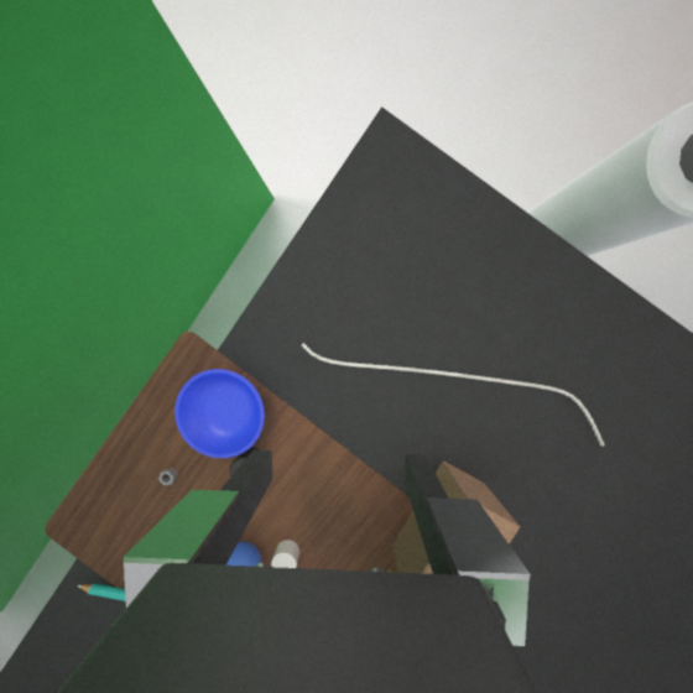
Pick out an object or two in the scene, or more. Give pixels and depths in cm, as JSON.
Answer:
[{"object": "cap", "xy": [286, 555], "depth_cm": 24.5}, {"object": "nut", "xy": [166, 478], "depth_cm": 25.8}, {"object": "bowl", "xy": [219, 413], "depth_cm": 25.0}]

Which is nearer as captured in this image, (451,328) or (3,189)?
(451,328)

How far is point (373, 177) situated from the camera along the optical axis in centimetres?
23.6

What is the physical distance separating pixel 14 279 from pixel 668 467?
807mm

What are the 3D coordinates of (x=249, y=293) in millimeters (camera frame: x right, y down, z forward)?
(-309, -167, 848)

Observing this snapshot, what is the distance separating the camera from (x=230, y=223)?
2.349 feet

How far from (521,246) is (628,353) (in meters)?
0.135

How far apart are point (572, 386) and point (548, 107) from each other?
3.258 ft

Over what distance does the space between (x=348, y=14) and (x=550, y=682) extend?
141.9 cm

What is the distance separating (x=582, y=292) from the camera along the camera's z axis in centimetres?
23.6

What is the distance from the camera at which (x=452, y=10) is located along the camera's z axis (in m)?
0.773

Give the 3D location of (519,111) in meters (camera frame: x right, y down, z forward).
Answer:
(0.508, -0.690, 0.785)

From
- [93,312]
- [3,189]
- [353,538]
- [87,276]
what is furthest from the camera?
[93,312]

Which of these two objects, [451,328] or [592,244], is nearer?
[451,328]

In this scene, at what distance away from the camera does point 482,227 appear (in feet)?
0.772

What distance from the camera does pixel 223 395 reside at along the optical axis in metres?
0.248

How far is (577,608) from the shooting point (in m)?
0.255

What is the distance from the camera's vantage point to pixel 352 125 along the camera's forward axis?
2.637ft
